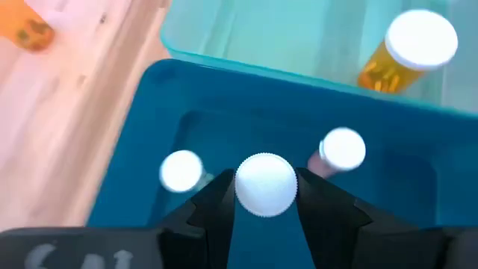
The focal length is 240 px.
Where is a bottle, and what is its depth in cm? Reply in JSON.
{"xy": [25, 29], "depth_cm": 23.6}
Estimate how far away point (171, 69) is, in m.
0.177
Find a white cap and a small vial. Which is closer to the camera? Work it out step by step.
White cap: pixel (266, 179), depth ≈ 9.3 cm
Small vial: pixel (339, 155), depth ≈ 14.7 cm
Depths: 9.3 < 14.7
Answer: white cap
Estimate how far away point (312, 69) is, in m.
0.234
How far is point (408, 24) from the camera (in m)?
0.167
